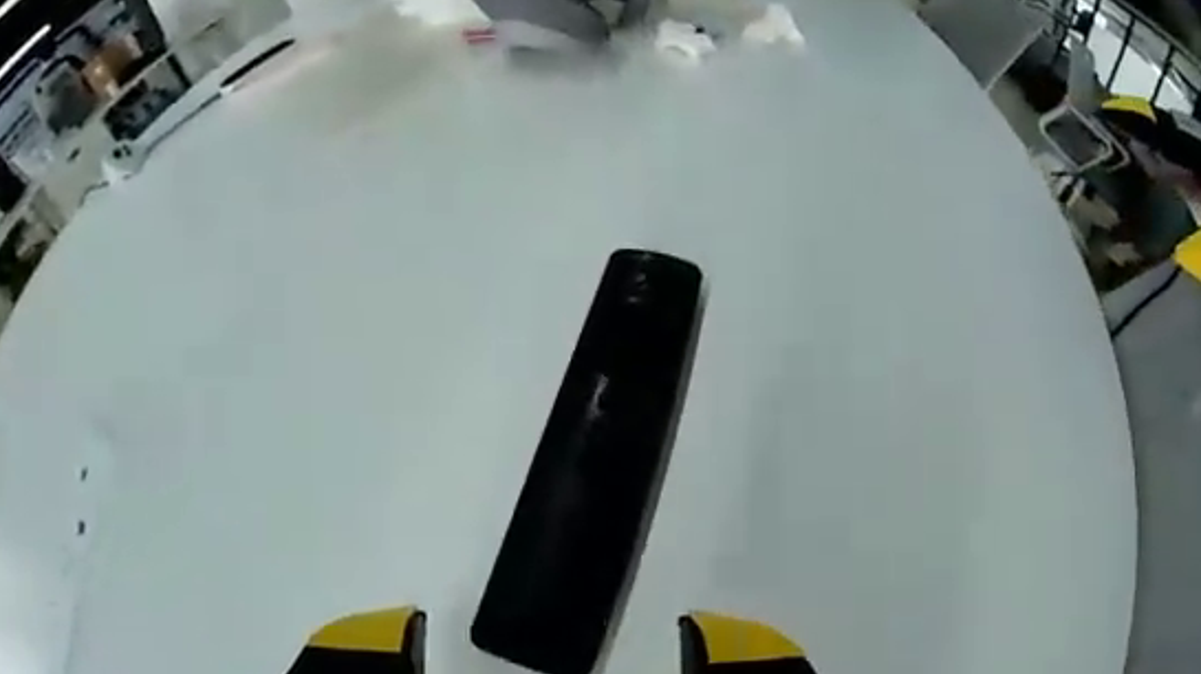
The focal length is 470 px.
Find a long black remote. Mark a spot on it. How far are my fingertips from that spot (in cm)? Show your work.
Where the fingertips would meet: pixel (551, 560), depth: about 12.4 cm
Long black remote: pixel (563, 564), depth: about 13.4 cm
Forward = object depth - fingertip depth = 13.4 - 12.4 = 1.0 cm
Right of the fingertips: about 0.3 cm
Down from the fingertips: about 0.5 cm
Distance = sqrt(forward^2 + right^2 + down^2) = sqrt(1.0^2 + 0.3^2 + 0.5^2) = 1.2 cm
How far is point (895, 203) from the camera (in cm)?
20.3
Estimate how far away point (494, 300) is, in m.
0.19
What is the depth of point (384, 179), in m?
0.24
